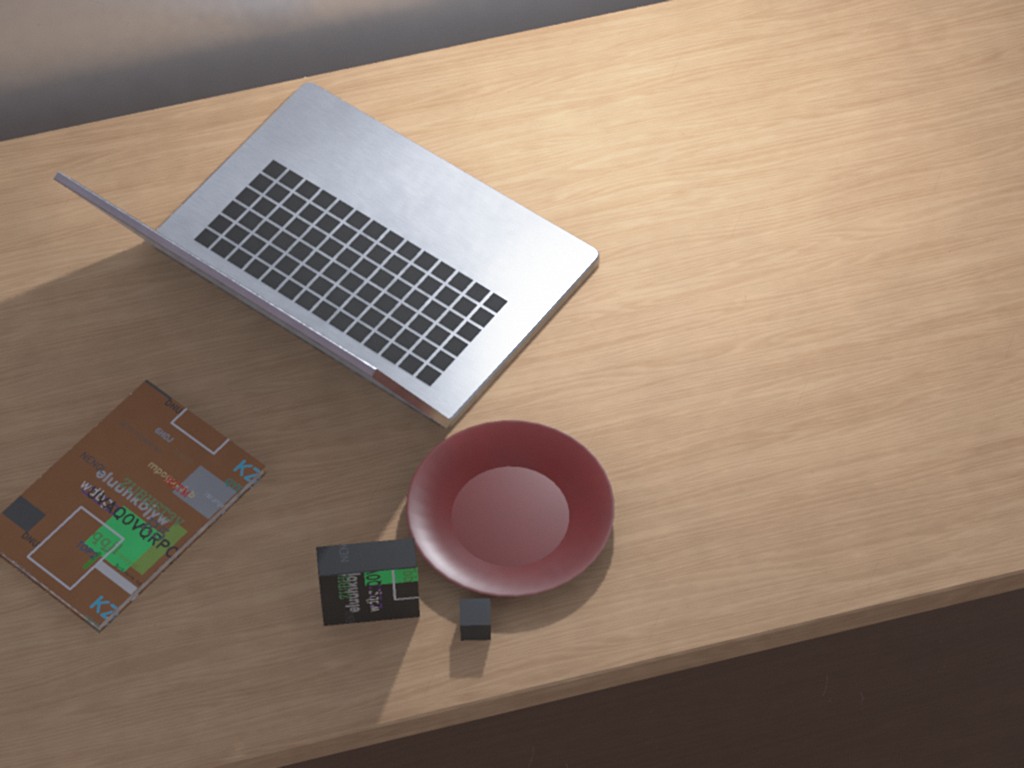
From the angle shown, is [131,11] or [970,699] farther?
[970,699]

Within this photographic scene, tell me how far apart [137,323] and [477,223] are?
312mm

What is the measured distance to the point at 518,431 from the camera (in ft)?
9.08

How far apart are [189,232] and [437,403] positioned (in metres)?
0.29

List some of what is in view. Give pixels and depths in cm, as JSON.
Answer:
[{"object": "plate", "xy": [510, 508], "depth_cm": 273.7}, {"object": "book", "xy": [124, 504], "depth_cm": 273.3}]

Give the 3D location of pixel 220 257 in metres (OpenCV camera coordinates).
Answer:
(-0.256, -0.111, 2.877)

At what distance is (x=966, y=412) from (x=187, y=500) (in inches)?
26.19

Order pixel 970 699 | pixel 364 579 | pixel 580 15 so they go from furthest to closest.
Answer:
pixel 970 699 > pixel 580 15 > pixel 364 579

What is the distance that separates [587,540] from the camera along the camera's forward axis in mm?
2708

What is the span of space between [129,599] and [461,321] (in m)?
0.38

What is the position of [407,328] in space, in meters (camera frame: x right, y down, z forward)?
(-0.090, -0.048, 2.832)

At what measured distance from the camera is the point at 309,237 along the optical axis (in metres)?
2.89

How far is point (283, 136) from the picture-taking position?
2.95 metres

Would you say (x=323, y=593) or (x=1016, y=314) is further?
(x=1016, y=314)

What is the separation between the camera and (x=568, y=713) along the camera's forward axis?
3602 millimetres

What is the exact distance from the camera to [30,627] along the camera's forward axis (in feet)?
8.79

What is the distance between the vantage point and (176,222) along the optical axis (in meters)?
2.90

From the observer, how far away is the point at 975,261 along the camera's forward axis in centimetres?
288.4
